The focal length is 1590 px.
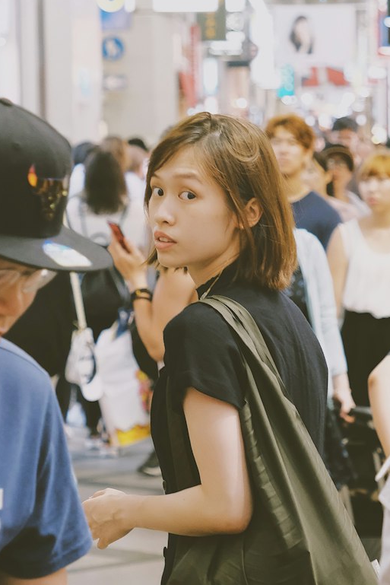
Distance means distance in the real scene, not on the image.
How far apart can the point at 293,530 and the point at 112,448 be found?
7.46 metres

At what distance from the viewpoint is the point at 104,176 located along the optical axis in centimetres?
871

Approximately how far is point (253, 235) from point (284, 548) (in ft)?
2.01

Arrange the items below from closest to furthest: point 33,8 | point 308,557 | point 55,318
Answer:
point 308,557
point 55,318
point 33,8

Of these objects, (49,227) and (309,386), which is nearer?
(49,227)

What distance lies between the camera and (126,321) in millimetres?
8939

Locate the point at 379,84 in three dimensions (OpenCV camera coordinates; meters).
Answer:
(8.85, -9.94, 76.38)

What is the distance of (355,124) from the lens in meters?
17.0

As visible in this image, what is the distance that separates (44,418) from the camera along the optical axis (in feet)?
6.61

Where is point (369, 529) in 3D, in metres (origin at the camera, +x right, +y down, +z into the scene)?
(0.73, 0.99, 6.64)

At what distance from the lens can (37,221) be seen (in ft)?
5.81

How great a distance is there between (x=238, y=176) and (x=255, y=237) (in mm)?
124

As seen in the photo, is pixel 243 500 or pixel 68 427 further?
pixel 68 427

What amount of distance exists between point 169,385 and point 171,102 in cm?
2578

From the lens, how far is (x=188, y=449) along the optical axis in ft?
9.27

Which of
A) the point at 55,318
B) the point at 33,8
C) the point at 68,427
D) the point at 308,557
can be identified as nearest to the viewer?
the point at 308,557

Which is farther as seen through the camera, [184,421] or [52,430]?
[184,421]

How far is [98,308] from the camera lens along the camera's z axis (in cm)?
852

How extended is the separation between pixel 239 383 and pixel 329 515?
0.92 ft

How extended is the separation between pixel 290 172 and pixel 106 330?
2.45 metres

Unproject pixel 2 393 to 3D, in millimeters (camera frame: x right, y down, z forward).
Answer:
(-238, 125, 1968)

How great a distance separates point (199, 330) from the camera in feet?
9.07

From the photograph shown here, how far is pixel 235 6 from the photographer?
130ft
